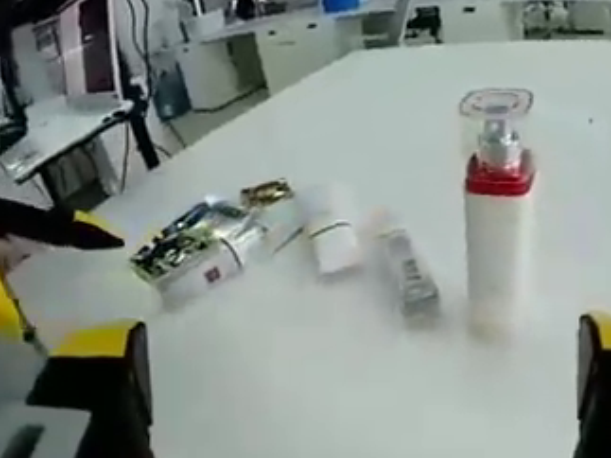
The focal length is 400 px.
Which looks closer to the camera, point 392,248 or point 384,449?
point 384,449

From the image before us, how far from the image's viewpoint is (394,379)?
257 millimetres

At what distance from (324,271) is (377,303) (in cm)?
6.0

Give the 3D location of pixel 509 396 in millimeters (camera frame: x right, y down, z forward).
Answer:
(122, 113, 214)

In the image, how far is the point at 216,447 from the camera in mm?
243

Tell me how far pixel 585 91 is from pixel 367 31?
2.55 meters

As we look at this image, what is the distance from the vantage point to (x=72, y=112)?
76.4cm

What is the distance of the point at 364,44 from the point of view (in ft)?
9.10

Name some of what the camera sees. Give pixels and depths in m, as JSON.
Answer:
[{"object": "upright red-collared pump bottle", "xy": [494, 207], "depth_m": 0.199}, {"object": "white tube", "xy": [330, 228], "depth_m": 0.376}, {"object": "small grey tube", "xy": [409, 267], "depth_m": 0.302}]

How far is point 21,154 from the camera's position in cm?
61.1

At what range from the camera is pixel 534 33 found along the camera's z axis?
137.12 inches

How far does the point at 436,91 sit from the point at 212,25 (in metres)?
3.55

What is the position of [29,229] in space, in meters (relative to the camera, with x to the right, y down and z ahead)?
(-0.217, 0.013, 0.260)

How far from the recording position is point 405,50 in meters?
1.07

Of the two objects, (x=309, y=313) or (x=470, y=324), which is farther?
(x=309, y=313)

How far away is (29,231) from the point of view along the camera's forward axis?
26.0cm

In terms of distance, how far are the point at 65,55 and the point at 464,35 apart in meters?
2.17

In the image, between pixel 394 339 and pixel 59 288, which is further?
pixel 59 288
